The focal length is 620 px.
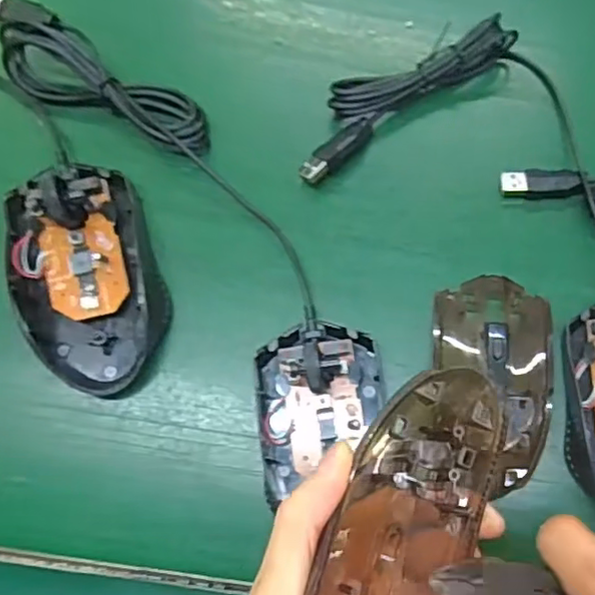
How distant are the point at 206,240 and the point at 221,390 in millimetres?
77

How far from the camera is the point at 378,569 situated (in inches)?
8.59

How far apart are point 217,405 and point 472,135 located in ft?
0.66

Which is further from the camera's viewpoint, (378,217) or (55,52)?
(55,52)

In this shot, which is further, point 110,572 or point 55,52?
point 55,52

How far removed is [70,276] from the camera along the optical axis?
34.3 centimetres

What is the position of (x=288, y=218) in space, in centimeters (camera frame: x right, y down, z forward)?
(0.0, -3.8, 34.3)

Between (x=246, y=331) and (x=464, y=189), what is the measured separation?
5.46 inches

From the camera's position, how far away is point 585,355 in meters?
0.29

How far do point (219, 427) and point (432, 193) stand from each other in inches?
6.53

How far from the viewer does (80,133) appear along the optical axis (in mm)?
377

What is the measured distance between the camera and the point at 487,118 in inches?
13.88

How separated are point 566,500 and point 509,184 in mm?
170

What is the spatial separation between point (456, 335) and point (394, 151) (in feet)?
0.37

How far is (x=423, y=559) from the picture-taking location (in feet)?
0.73

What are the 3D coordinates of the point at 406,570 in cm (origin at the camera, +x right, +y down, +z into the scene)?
(4.1, 10.4, 22.0)

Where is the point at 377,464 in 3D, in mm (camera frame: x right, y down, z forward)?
(31, 65, 231)

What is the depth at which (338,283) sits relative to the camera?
0.33m

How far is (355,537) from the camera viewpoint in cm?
22.3

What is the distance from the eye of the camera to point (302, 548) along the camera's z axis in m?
0.20
